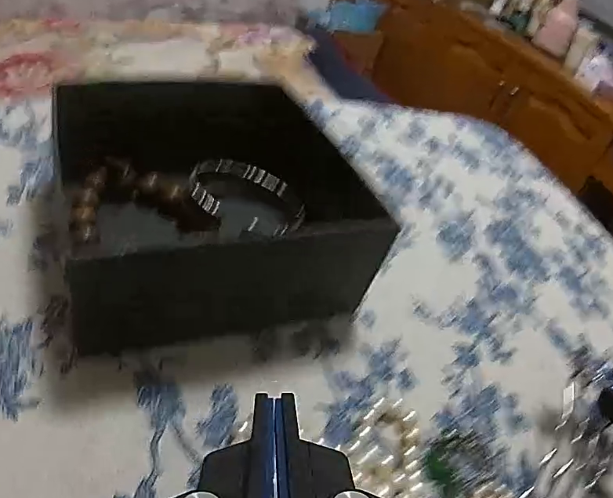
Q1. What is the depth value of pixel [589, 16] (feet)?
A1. 5.0 feet

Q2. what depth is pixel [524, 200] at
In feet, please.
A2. 1.3 feet

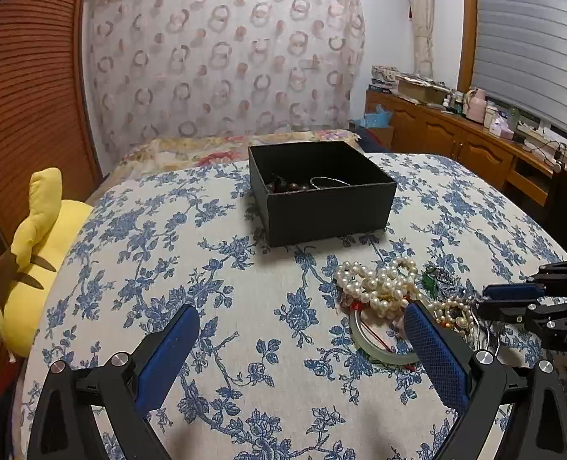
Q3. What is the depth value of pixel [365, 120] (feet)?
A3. 5.8 feet

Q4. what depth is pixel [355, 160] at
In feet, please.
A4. 1.0 feet

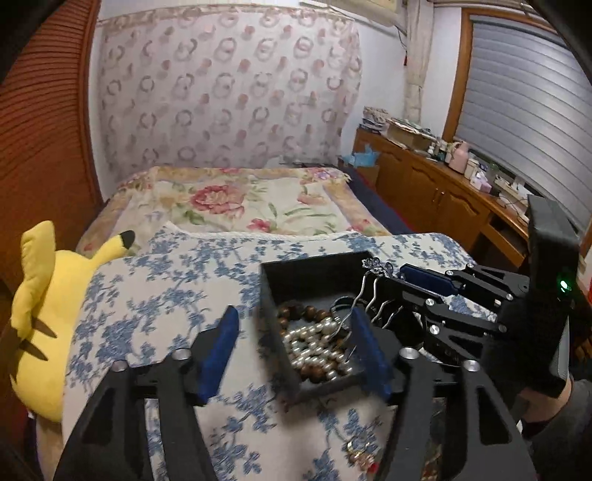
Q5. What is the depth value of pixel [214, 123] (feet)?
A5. 5.2 feet

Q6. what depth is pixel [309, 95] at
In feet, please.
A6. 5.4 feet

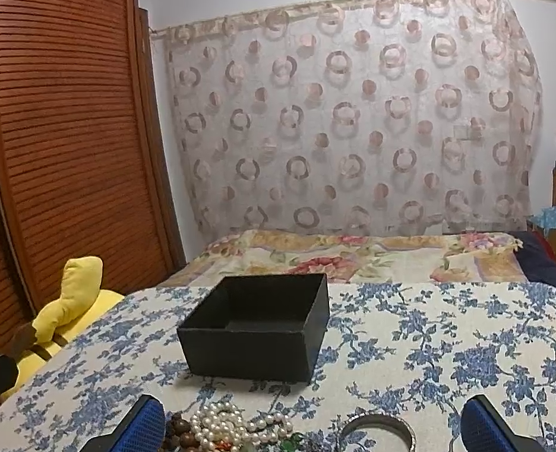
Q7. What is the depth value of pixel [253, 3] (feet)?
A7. 6.8 feet

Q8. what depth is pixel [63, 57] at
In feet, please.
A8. 3.2 feet

